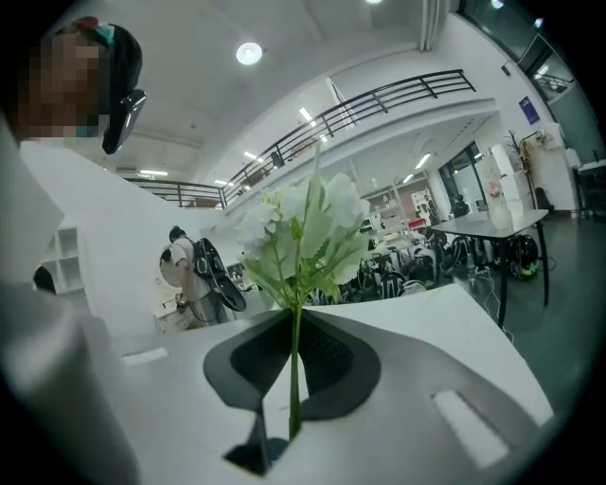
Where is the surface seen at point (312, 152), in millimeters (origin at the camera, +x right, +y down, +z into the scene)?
(196, -1629, 2485)

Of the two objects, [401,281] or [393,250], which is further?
[393,250]

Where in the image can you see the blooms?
(303, 223)

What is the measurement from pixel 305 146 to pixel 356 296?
10.104ft

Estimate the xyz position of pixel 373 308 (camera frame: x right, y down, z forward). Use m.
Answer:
(0.258, 0.256, 0.457)

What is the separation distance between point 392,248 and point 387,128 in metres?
2.085

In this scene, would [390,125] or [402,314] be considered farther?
[390,125]

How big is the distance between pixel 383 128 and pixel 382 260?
7.415 ft

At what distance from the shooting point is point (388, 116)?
69.59 inches

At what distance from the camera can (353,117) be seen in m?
2.330

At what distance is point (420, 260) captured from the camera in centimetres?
141.4

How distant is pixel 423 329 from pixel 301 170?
297.6cm

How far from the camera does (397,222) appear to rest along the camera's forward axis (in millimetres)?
2161

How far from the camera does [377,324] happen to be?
14.49 inches

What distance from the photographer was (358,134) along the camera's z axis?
208.7 centimetres

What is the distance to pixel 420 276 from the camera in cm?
133.5

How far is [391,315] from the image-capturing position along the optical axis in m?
0.377

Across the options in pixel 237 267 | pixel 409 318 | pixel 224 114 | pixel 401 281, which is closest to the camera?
pixel 409 318
